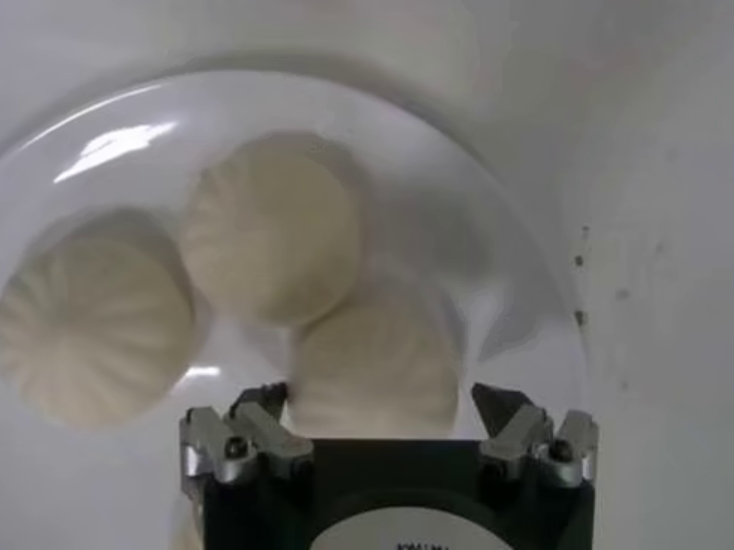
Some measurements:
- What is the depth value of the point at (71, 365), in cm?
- 18.2 cm
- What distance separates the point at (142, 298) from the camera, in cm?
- 19.8 cm
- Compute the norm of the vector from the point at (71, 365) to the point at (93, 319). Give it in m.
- 0.019 m
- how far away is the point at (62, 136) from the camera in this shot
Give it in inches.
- 8.1 in
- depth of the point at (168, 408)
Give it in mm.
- 232 mm
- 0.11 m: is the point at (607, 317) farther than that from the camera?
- yes
